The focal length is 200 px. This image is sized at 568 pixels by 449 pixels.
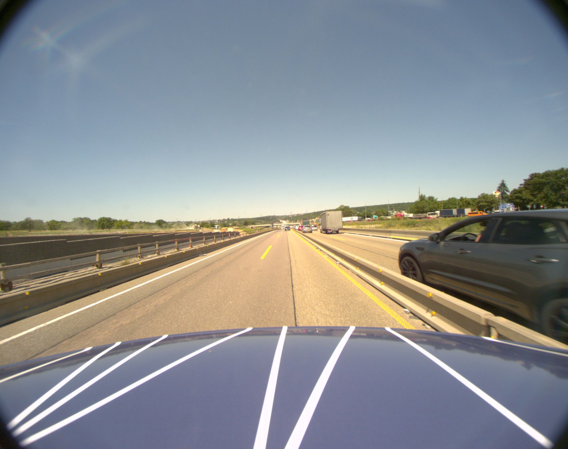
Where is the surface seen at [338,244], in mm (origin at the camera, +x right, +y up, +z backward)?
(4209, -1375, -15650)

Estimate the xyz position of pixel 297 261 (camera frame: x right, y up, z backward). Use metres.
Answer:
(0.55, -1.55, -9.04)

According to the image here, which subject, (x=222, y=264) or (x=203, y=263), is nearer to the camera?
(x=222, y=264)

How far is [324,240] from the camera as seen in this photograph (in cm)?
1981

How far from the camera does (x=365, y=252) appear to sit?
11.1 metres

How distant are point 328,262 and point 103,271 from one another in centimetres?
1224

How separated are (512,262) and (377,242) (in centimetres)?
1352

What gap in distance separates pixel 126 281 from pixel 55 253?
1508 inches

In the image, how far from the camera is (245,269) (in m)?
7.61

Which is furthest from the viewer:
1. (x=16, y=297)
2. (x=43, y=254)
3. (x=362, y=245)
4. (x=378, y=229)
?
(x=43, y=254)

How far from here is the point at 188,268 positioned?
28.1 feet

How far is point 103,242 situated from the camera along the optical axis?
3819 cm

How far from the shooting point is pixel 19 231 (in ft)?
239

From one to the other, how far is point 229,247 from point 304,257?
8.54m

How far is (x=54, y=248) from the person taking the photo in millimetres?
30301

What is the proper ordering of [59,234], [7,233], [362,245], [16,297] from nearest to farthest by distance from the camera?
[16,297] < [362,245] < [7,233] < [59,234]

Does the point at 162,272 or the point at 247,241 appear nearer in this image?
the point at 162,272

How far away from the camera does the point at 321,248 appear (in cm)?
1183

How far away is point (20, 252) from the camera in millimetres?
26464

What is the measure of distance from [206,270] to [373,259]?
7069mm

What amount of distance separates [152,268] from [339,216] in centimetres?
2382

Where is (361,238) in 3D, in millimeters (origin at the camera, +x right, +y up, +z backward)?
(7424, -1181, -19357)
